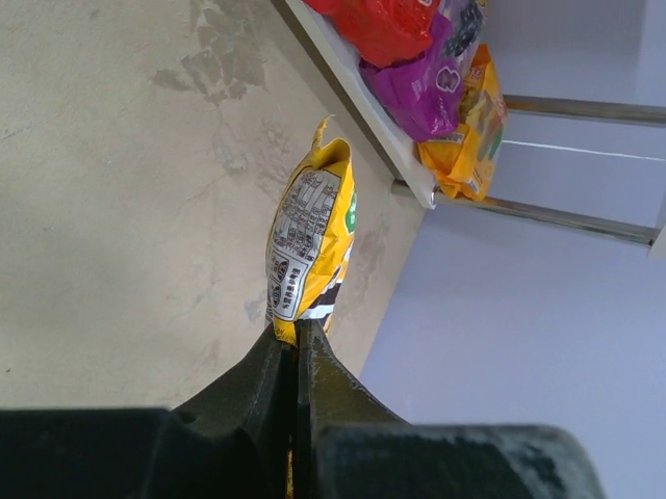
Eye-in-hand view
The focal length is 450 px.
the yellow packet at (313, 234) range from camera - 116 millimetres
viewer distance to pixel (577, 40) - 607 millimetres
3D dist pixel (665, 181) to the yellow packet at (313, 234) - 821 millimetres
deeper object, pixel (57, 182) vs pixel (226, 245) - pixel (226, 245)
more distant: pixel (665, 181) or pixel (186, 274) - pixel (665, 181)
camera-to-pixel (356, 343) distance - 721 millimetres
